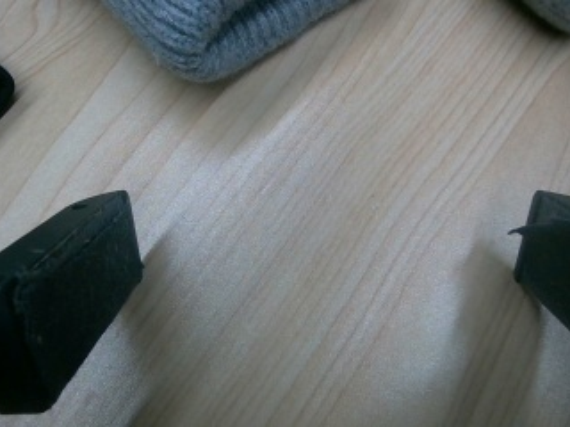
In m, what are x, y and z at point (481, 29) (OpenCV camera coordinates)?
(0.066, -0.062, 0.125)

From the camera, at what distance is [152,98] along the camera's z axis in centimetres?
11.6

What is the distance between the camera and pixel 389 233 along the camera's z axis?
98mm

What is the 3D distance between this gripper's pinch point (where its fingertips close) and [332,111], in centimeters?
3.7

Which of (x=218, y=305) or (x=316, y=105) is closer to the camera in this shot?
(x=218, y=305)

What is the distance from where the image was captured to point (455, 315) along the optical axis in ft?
0.29

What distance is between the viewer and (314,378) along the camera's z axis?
0.280 ft

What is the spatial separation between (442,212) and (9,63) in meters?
0.14

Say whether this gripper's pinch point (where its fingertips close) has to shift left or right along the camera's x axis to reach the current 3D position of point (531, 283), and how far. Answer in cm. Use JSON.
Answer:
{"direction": "right", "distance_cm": 4.2}

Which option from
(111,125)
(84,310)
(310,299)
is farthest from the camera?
(111,125)

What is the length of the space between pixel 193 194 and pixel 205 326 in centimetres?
3.4

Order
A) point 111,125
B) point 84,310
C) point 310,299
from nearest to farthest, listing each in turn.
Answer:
point 84,310 < point 310,299 < point 111,125

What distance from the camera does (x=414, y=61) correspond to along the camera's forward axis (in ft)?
0.39

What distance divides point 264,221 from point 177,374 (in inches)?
1.61

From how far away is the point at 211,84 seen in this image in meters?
0.12

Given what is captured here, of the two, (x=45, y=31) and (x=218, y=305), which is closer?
(x=218, y=305)

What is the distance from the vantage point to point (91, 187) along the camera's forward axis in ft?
0.34

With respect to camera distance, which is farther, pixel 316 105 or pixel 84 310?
pixel 316 105

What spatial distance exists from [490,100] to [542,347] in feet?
0.23

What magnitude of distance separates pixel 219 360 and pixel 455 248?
0.06 m

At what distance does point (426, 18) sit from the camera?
0.418 feet

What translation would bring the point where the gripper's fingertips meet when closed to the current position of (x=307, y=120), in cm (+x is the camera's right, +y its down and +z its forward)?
(-0.8, -3.4, 0.0)

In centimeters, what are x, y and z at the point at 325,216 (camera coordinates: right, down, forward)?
(1.0, 0.1, 10.0)

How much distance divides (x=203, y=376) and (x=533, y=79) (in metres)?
0.13

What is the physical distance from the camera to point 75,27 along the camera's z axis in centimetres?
12.8

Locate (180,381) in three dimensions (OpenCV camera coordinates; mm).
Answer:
(-23, 37, 86)

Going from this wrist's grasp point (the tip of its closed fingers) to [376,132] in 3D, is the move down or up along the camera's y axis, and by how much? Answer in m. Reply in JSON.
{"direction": "up", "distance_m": 0.030}
